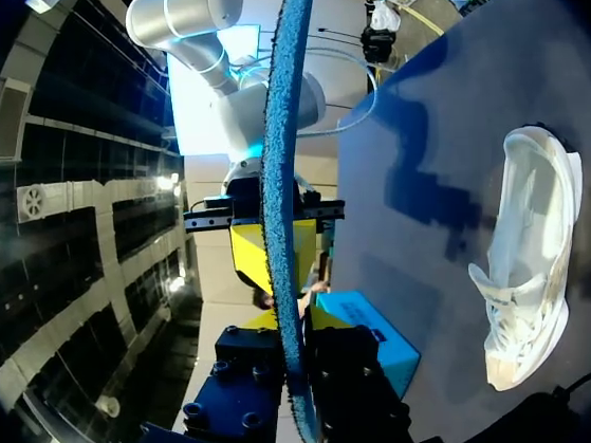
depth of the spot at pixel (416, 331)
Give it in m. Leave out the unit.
0.38
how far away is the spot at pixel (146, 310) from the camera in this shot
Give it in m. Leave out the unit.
4.29
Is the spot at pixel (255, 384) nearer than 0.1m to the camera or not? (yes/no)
Yes.
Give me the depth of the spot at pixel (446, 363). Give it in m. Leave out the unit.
0.27
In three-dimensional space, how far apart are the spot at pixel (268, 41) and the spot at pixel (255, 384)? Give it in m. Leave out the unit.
2.50
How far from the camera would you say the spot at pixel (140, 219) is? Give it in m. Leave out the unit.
4.32
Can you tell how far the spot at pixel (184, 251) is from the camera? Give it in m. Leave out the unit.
5.78
